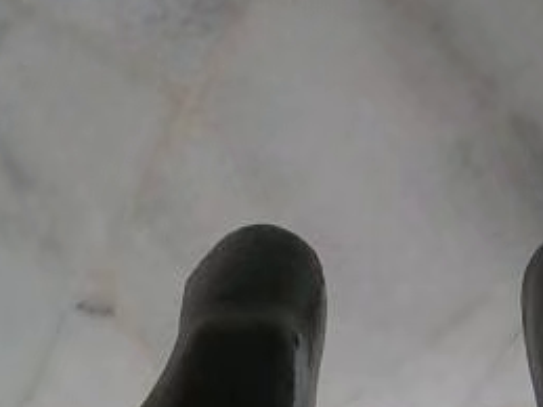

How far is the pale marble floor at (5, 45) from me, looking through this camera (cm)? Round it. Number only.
68
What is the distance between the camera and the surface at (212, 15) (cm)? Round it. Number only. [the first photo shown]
64
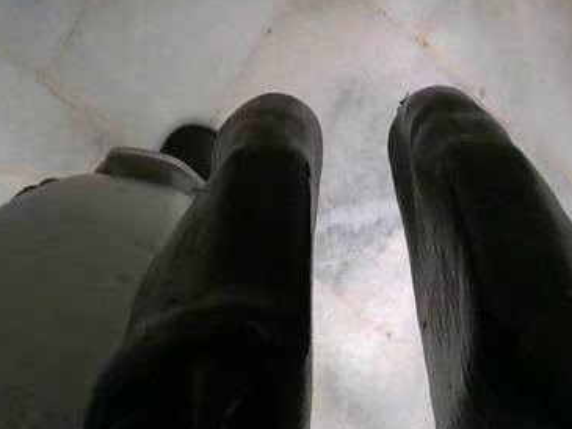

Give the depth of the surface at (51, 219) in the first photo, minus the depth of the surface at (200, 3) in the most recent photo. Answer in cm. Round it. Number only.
10
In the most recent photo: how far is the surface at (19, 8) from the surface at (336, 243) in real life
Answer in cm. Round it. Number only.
37
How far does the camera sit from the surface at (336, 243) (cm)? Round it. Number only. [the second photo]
65
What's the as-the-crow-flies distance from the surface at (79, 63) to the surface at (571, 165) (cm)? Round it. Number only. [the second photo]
51
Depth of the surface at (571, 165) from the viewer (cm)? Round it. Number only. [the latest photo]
66
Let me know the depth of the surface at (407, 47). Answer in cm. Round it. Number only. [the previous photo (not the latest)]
60
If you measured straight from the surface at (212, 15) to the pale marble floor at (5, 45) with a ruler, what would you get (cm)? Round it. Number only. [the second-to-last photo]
17
